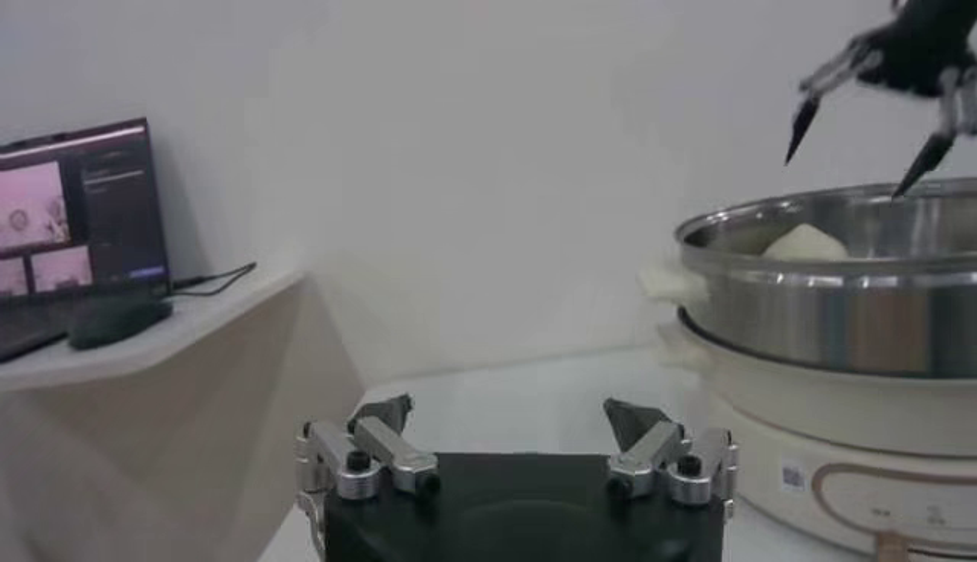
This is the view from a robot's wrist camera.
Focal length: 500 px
- Any idea how wide the handle near (673, 286) is in mm? A rough figure will do. Spell it out.
- fifty millimetres
